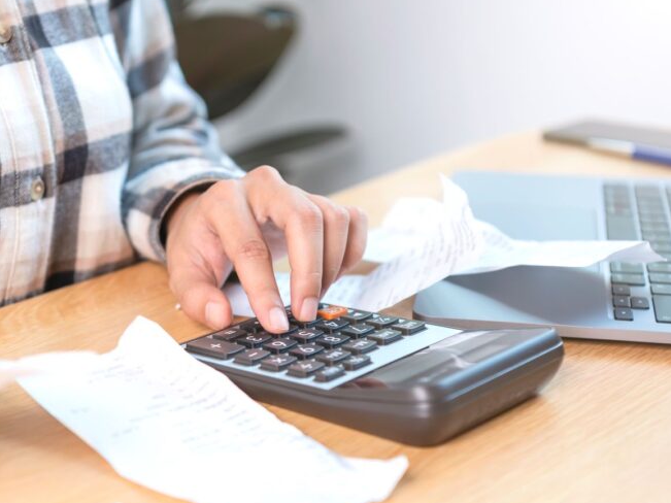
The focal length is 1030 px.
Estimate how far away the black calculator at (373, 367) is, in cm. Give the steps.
Endpoints: (182, 346), (545, 384)
Actual span ≈ 18.4 cm
Span in the image = √((545 - 182)² + (384 - 346)²) = 365 px
Distance from the camera = focal length · actual span / span in the image = 1030 · 18.4 / 365 = 51.9 cm
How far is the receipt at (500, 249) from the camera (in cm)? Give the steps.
Endpoints: (381, 222), (662, 258)
Actual span ≈ 19.0 cm
Span in the image = √((662 - 381)² + (258 - 222)²) = 283 px
Distance from the camera = focal length · actual span / span in the image = 1030 · 19.0 / 283 = 69.2 cm
